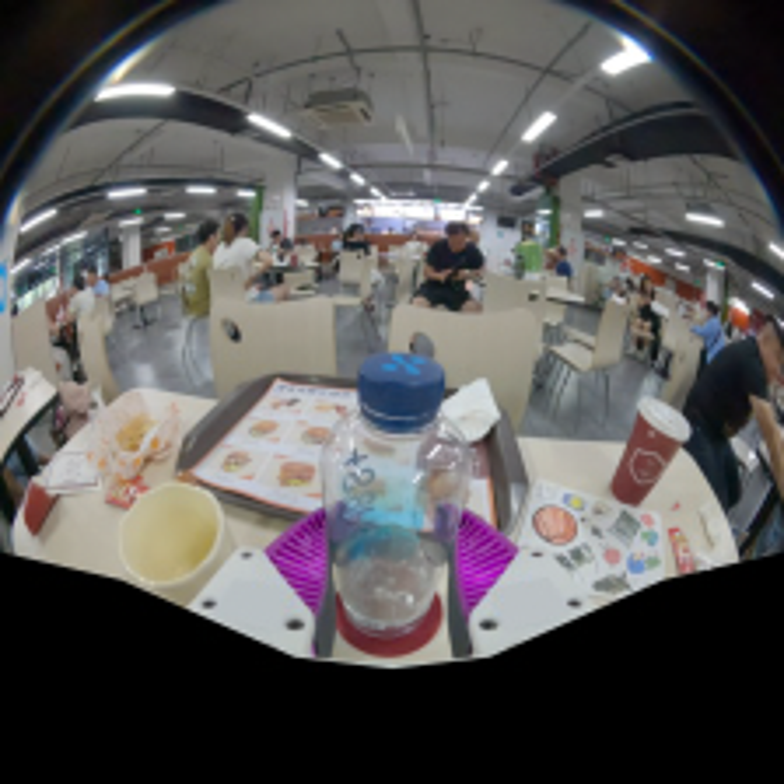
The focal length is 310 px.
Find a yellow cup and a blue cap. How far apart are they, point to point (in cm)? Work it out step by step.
Yellow cup: at (176, 537), depth ≈ 18.1 cm
Blue cap: at (397, 393), depth ≈ 8.6 cm
Difference in the image plane ≈ 21.8 cm
Depth difference = 18.1 - 8.6 = 9.5 cm
Straight-line distance = sqrt(difference in the image plane^2 + depth difference^2) = sqrt(21.8^2 + 9.5^2) = 23.8 cm
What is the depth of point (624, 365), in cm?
302.5
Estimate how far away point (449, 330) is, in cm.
62.4
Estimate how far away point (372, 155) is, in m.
5.219
